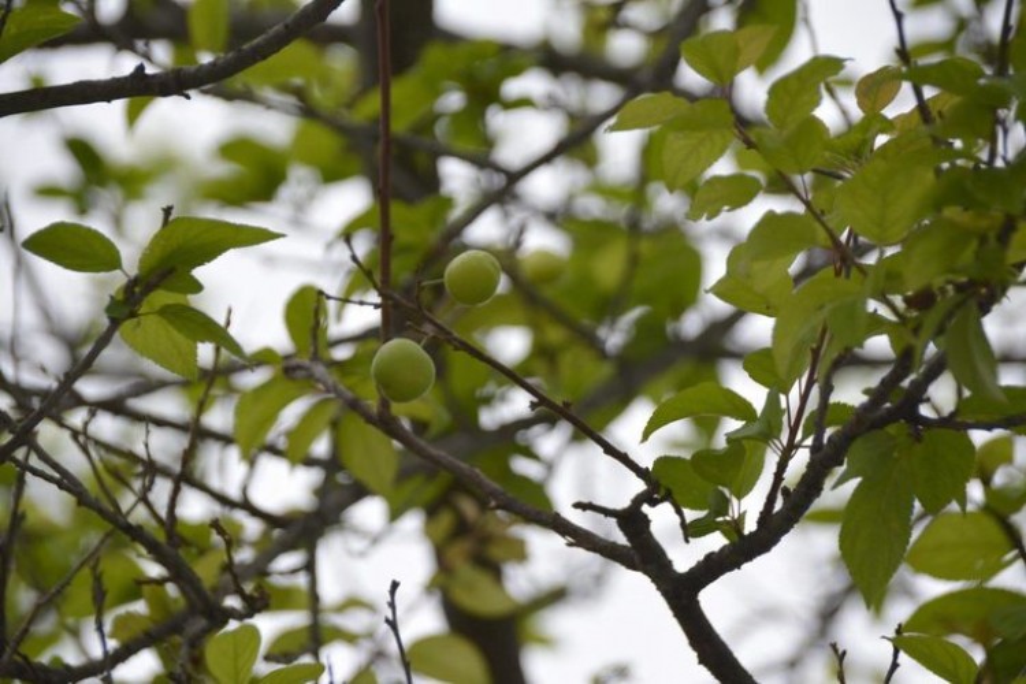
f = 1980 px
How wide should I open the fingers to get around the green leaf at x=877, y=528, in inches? 1.0 in
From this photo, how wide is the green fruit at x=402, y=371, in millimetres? 23 mm
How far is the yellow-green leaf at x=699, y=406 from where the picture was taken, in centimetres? 75.9 cm
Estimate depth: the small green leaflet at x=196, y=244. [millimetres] 762 mm
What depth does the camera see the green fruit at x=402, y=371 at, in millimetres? 785 mm
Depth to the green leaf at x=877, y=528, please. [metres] 0.737 m
